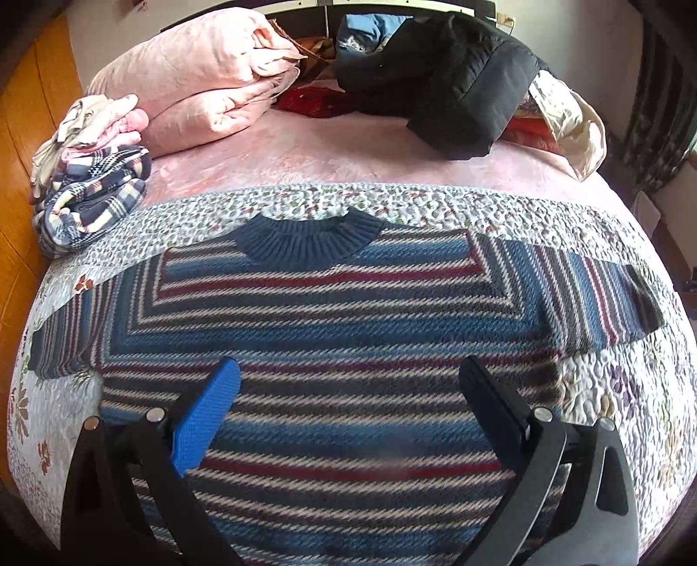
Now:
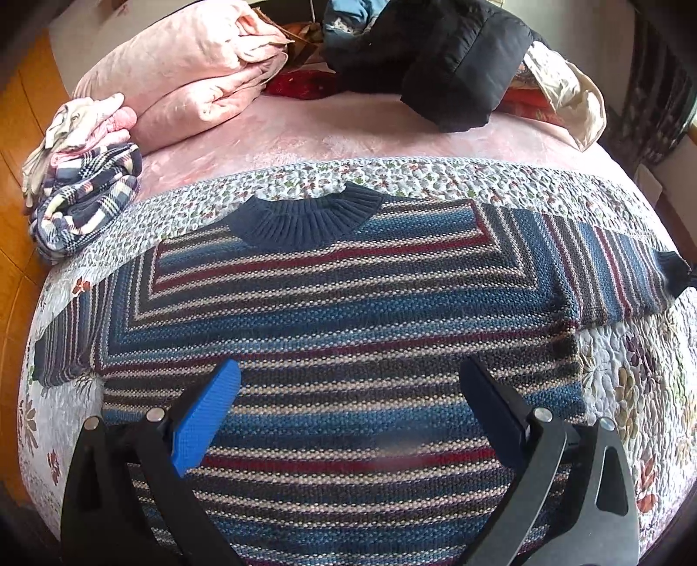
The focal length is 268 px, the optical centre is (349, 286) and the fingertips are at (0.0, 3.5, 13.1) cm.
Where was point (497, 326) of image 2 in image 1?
[483, 352]
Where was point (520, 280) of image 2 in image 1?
[508, 309]
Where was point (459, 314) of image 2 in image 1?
[448, 339]
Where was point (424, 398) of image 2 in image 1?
[411, 415]
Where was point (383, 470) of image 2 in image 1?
[369, 480]
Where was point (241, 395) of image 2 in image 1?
[239, 403]
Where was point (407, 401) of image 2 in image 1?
[395, 417]
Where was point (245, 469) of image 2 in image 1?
[240, 472]
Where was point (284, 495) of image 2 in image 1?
[274, 498]
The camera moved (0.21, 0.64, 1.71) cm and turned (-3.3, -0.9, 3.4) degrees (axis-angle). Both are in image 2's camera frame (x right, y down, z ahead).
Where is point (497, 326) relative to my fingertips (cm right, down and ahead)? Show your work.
Match in image 1: (483, 352)
Lens distortion: too large to triangulate
Depth by eye ≈ 21.1 cm
Right of the camera ≈ 13.2 cm
Down from the camera ≈ 3.6 cm
From the fingertips = (right, down, depth) − fingertips = (13.2, 3.6, 21.1) − (0.0, 3.5, 13.1) = (13.2, 0.1, 8.0) cm
If I closed now, would that point be between the fingertips? no
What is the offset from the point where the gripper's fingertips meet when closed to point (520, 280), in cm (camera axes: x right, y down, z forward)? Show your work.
Match in image 1: (508, 309)
Lens distortion: too large to triangulate
Depth by eye ≈ 22.8 cm
Right of the camera ≈ 17.0 cm
Down from the camera ≈ -0.6 cm
From the fingertips = (right, down, depth) − fingertips = (17.0, -0.6, 22.8) − (0.0, 3.5, 13.1) = (17.0, -4.1, 9.7) cm
If I closed now, would that point be between the fingertips? no
